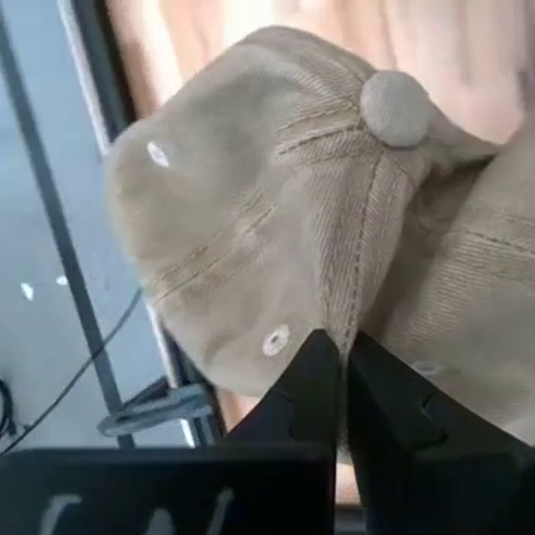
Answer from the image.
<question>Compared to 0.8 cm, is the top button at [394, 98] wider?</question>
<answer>yes</answer>
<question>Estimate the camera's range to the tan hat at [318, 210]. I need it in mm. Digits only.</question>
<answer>116</answer>
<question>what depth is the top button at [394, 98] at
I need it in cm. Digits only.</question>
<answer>11.4</answer>
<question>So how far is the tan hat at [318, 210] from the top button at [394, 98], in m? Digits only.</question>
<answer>0.032</answer>
